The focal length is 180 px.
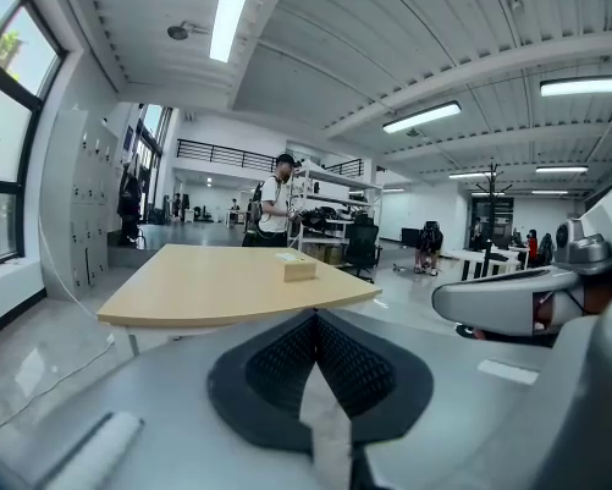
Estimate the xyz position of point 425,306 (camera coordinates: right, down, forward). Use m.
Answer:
(1.600, 0.865, 2.199)

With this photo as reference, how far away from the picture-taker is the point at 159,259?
2.665 feet

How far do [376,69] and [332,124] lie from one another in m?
1.546

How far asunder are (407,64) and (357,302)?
7.908ft

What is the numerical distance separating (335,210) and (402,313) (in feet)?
7.029

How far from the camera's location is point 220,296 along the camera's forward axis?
0.596 meters

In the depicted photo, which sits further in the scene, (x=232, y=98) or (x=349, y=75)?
(x=232, y=98)

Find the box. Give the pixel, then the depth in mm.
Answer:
(298,266), 794 mm

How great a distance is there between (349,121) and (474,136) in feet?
7.818

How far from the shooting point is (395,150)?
3755 mm

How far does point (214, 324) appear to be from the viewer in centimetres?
47.7

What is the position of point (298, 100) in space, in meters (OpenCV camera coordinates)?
(-0.133, -2.203, 2.328)

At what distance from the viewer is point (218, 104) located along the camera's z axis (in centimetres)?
221.3

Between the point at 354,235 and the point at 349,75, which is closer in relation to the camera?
the point at 349,75

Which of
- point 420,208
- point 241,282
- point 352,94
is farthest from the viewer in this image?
point 420,208

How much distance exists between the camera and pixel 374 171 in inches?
159.61

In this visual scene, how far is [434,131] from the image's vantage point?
8.260 feet

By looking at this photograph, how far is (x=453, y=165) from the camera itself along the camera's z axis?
3.788 metres
